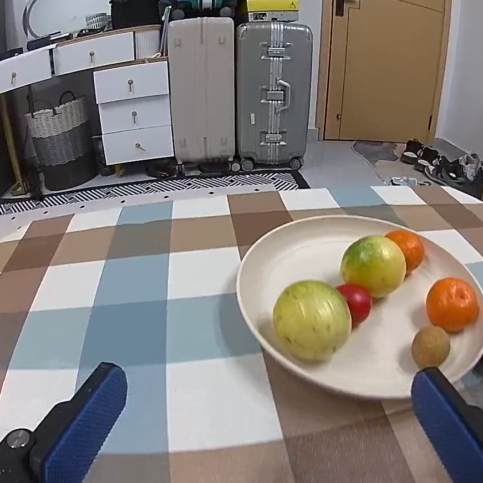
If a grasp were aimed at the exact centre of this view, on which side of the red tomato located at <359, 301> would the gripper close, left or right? left
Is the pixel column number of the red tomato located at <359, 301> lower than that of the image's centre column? no
